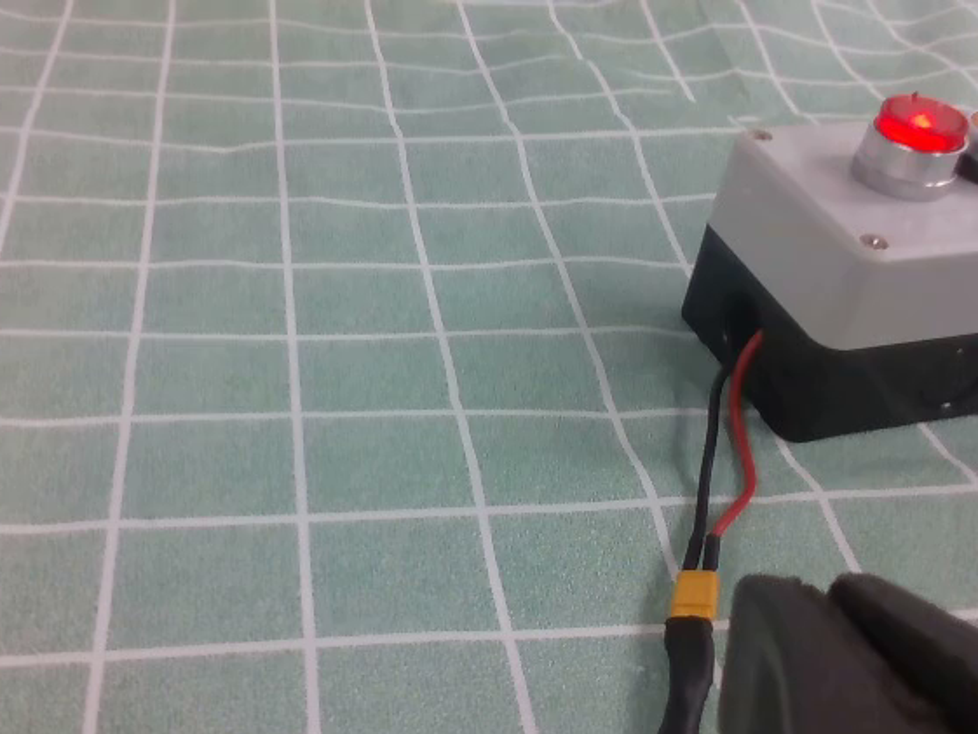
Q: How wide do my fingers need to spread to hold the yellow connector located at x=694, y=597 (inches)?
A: I'd put it at 0.4in.
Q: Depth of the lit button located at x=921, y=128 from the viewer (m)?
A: About 0.288m.
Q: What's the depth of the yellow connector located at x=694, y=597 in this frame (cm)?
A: Close to 26.0cm.
